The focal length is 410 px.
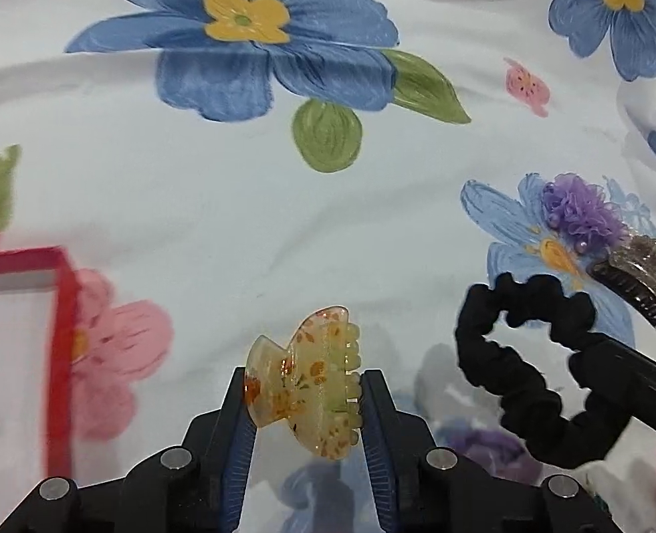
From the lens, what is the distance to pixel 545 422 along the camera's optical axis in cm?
12.1

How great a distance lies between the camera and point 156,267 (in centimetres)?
18.6

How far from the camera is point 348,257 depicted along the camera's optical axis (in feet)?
0.705

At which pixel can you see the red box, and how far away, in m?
[59, 359], 0.137 m

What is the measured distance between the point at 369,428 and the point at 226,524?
46mm

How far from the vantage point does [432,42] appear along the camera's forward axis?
363 mm

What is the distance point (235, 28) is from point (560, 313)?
315 millimetres

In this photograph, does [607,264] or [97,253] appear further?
[607,264]

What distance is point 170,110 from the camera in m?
0.236

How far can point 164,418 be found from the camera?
152mm

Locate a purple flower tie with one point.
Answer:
(581, 208)

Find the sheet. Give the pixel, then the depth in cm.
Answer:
(206,212), 20.7 cm

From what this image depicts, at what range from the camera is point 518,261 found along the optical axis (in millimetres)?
238

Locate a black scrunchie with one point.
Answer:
(521, 366)

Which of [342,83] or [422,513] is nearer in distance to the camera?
[422,513]

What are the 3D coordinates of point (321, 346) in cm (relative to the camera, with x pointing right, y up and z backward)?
(-0.2, -2.2, -11.1)

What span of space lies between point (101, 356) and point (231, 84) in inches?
7.76

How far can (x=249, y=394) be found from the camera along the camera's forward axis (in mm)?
102

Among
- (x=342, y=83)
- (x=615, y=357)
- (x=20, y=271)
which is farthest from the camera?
(x=342, y=83)

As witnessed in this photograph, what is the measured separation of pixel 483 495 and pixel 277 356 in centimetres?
6.4

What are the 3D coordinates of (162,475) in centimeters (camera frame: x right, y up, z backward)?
(-3.2, -4.1, -6.9)
